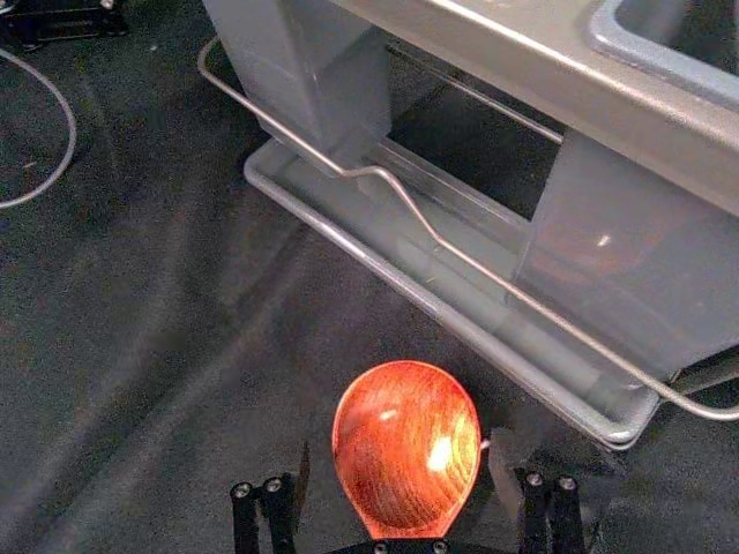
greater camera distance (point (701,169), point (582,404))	point (582,404)
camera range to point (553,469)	19.4 cm
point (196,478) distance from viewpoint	20.9 cm
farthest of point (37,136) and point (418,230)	point (37,136)
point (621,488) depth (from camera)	19.0 cm
